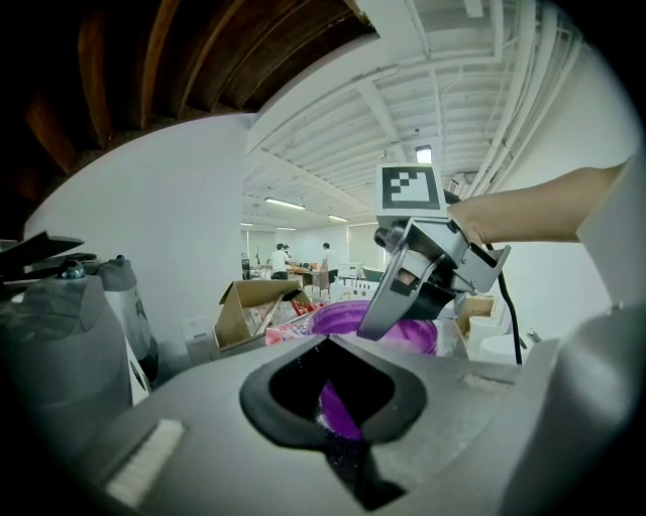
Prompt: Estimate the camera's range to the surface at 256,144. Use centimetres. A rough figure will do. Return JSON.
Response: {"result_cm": 144}

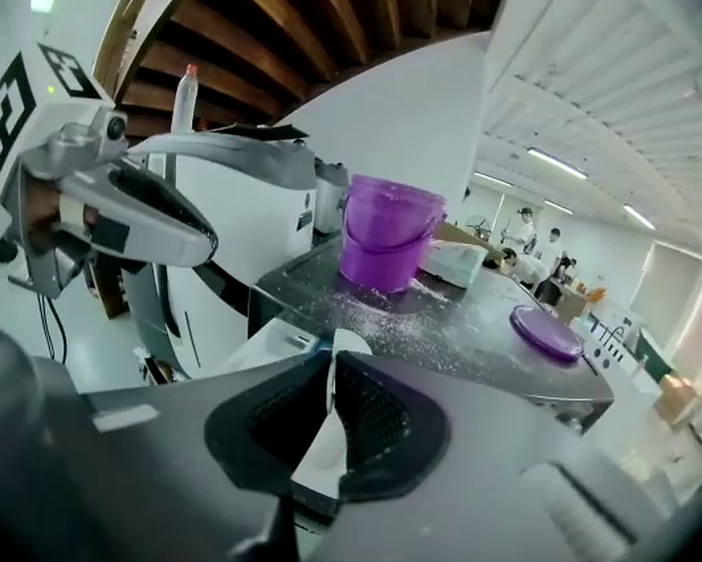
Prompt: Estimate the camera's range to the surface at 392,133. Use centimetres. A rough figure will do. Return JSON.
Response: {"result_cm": 120}

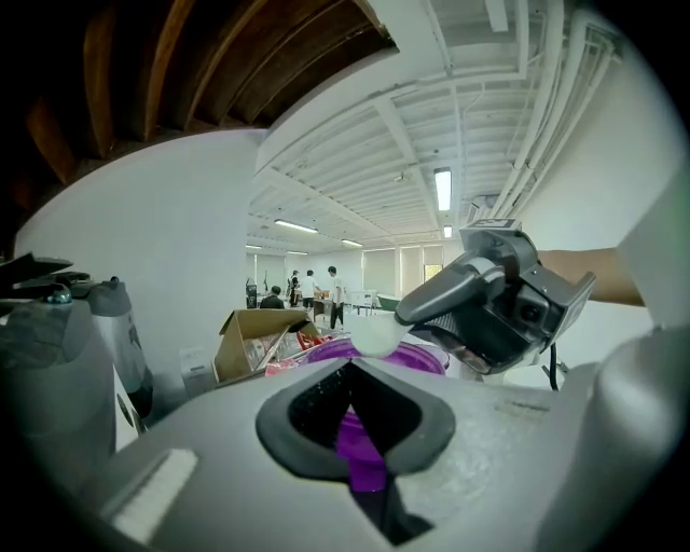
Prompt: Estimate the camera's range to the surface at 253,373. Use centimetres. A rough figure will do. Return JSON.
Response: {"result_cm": 36}

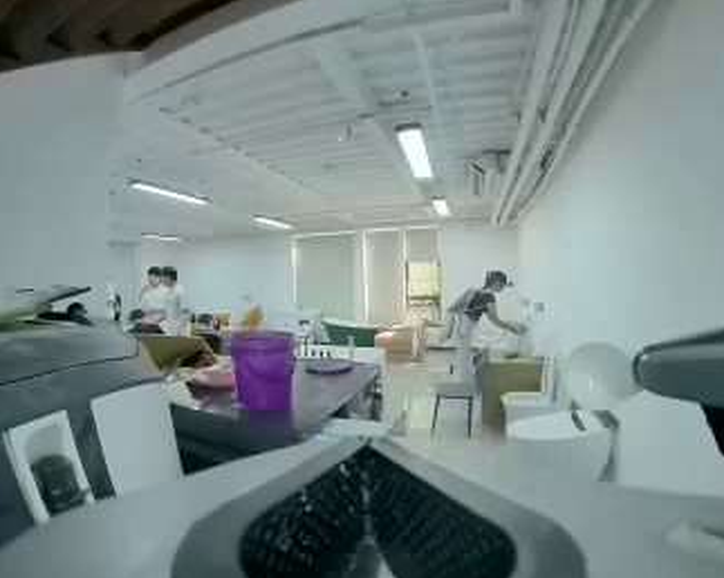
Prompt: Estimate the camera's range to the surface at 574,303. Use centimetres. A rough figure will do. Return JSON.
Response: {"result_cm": 264}

